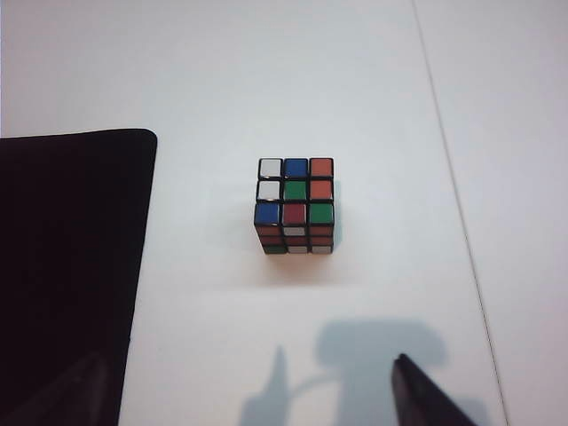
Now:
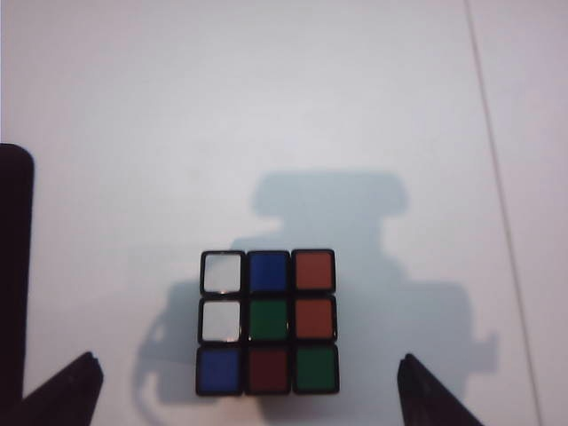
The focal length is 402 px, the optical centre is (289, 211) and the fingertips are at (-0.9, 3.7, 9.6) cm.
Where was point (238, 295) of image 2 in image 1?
[278, 178]
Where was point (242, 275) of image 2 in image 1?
[281, 169]
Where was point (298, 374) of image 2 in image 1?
[311, 215]
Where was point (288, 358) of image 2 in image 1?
[306, 209]
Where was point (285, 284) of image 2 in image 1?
[305, 173]
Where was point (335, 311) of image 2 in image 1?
[332, 186]
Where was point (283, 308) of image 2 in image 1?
[304, 184]
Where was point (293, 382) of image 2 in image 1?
[309, 219]
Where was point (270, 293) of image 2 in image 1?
[296, 177]
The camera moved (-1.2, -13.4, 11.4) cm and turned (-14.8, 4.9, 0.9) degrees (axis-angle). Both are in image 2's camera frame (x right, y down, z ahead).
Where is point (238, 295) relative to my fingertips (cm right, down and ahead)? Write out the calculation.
Match in image 1: (278, 178)
Lens distortion: small
Corrected for the turn = (278, 178) rotated by (14.8, -4.9, -0.9) degrees = (240, 69)
Shift in y = 69 - 295 = -226 px
Pixels from centre = 69 - 211 = -142 px
Depth = (focal length * move down - pixels from centre * move ahead) / shift = (402 * (-13.4) - (-142) * 11.4) / (-226) = (-5386.8 - (-1618.8)) / (-226) = -3768 / (-226) = 16.7 cm
Right of the camera = (x - centre x) * depth / focal length = (238 - 289) * 16.7 / 402 = -2.1 cm
Down from the camera = (y - centre y) * depth / focal length = (295 - 211) * 16.7 / 402 = 3.5 cm
Offset = (right, down, depth) - fingertips = (-2.1, 3.5, 16.7) - (-0.9, 3.7, 9.6) = (-1.2, -0.2, 7.1) cm
Between the fingers? no
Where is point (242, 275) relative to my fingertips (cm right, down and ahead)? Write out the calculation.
Match in image 1: (281, 169)
Lens distortion: small
Corrected for the turn = (281, 169) rotated by (14.8, -4.9, -0.9) degrees = (243, 58)
Shift in y = 58 - 275 = -217 px
Pixels from centre = 58 - 211 = -153 px
Depth = (focal length * move down - pixels from centre * move ahead) / shift = (402 * (-13.4) - (-153) * 11.4) / (-217) = (-5386.8 - (-1744.2)) / (-217) = -3642.6 / (-217) = 16.8 cm
Right of the camera = (x - centre x) * depth / focal length = (242 - 289) * 16.8 / 402 = -2.0 cm
Down from the camera = (y - centre y) * depth / focal length = (275 - 211) * 16.8 / 402 = 2.7 cm
Offset = (right, down, depth) - fingertips = (-2.0, 2.7, 16.8) - (-0.9, 3.7, 9.6) = (-1.1, -1.0, 7.2) cm
Between the fingers? no
